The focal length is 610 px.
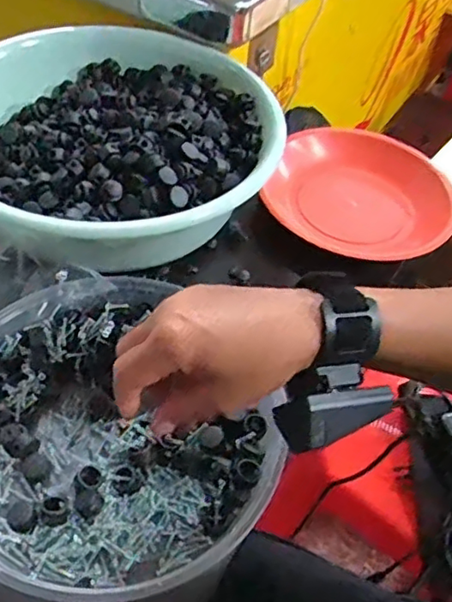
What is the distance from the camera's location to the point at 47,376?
439 mm

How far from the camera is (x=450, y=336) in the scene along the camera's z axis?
0.357 m

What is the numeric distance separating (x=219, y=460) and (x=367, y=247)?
28.0 cm

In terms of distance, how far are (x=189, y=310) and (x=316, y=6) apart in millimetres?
530

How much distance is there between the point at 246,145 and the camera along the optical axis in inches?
21.32

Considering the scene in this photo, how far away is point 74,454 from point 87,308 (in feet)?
0.395

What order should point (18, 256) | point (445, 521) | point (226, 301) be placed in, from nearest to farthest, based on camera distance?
point (226, 301), point (18, 256), point (445, 521)

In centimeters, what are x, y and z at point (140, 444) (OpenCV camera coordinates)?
(-5.8, 9.8, 41.1)

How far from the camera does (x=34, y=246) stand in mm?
482

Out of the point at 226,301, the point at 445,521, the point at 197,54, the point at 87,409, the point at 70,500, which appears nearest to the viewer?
the point at 226,301

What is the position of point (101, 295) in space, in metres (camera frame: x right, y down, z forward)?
(-0.104, -0.004, 0.505)

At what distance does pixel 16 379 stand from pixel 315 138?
1.253 feet

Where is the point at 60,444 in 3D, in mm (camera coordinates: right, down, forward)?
(-114, 99, 414)

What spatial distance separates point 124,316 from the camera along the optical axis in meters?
0.477

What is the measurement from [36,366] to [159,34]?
0.370m

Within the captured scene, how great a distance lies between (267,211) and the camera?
0.559 m

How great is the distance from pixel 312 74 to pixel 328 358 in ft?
3.041

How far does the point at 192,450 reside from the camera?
1.352ft

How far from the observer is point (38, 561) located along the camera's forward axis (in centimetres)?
36.1

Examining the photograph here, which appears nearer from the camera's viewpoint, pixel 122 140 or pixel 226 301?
pixel 226 301

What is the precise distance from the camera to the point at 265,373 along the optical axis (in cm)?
32.7

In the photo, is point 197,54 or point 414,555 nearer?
point 197,54
